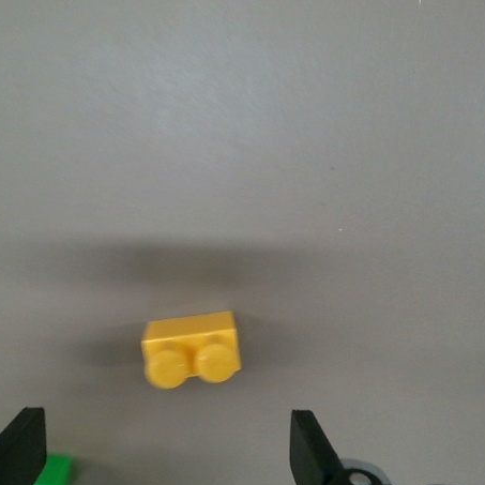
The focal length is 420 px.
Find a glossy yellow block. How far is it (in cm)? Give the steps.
Location: (186, 347)
Edges: (144, 356), (237, 344)
Span in pixels = sqrt((237 - 144)**2 + (356 - 344)**2) = 94 px
True span ~ 6.2 cm
Distance from the camera = focal length * true span / span in pixels = 420 * 6.2 / 94 = 27.7 cm
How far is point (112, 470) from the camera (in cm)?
33.7
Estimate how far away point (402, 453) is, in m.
0.339
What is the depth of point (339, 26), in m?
0.271
